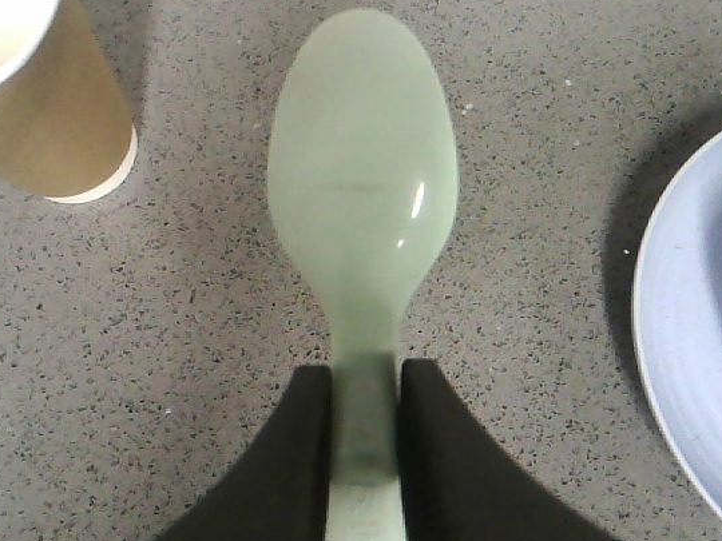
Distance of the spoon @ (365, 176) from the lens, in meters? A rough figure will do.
Around 0.12 meters.
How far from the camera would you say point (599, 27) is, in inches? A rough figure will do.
Around 14 inches.
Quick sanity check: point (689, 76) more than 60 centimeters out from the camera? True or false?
False.
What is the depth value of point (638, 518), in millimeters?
Around 296 millimeters.
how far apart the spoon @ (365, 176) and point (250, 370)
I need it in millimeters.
Around 199 millimeters.
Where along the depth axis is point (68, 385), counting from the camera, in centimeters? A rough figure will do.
Around 30 centimeters.
